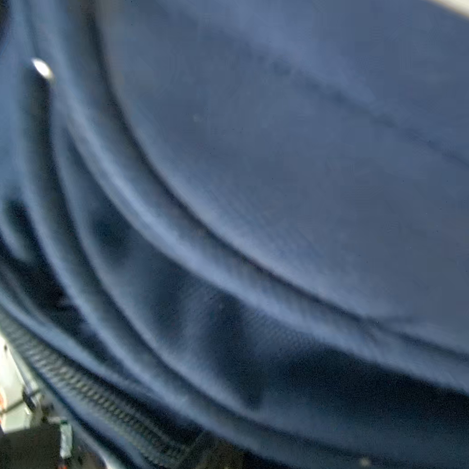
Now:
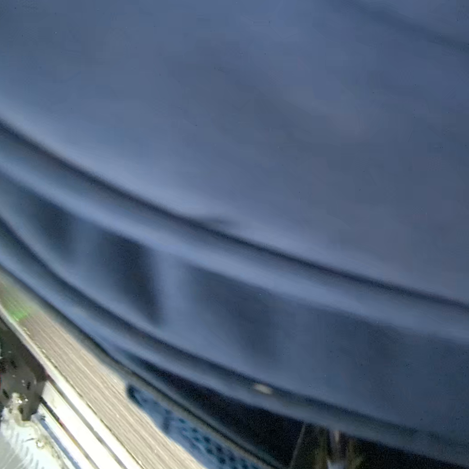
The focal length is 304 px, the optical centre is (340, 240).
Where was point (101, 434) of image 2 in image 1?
out of view
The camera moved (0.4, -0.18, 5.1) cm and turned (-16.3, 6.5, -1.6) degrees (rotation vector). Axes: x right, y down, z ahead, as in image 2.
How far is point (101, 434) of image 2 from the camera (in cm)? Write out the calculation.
Same point in image 1: out of view, so can't triangulate
Depth by eye ~ 31.5 cm
